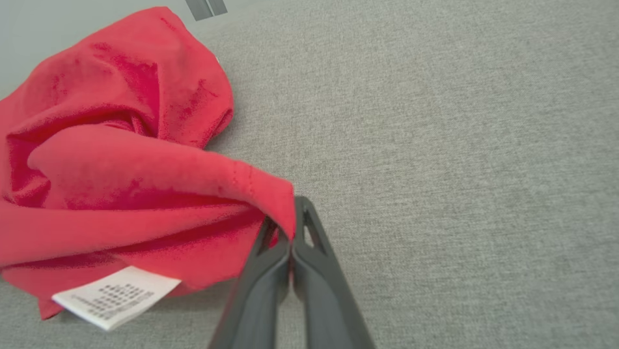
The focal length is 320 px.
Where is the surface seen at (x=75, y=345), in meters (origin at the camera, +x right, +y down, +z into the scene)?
(-0.123, 0.091, 0.155)

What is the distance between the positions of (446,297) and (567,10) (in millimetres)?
223

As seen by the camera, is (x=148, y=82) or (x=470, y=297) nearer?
(x=470, y=297)

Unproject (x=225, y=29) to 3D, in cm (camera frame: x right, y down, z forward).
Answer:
(-8.9, -15.3, 33.6)

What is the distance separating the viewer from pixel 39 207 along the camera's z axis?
16.8 cm

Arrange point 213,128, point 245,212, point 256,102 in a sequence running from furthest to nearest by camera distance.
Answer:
point 256,102, point 213,128, point 245,212

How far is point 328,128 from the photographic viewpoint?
0.665 feet

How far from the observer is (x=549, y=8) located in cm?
23.6

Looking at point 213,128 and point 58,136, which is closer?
point 58,136

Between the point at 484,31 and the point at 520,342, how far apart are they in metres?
0.199

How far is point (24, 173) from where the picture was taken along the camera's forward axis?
0.548 ft

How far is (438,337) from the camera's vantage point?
12.9 cm

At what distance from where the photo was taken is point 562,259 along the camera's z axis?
0.442 feet

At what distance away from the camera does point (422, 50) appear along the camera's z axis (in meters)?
0.232

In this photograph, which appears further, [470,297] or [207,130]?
[207,130]

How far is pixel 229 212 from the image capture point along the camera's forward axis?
0.120 m

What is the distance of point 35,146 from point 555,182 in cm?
27.3

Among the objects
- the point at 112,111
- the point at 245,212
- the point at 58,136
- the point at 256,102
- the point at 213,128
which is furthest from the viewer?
the point at 256,102

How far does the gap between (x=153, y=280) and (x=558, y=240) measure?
0.544 feet

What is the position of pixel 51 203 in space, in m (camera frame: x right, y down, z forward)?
(-0.138, 0.016, 0.159)

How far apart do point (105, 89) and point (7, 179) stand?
7.5cm

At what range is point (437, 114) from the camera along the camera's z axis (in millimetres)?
192

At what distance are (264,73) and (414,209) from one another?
162 millimetres
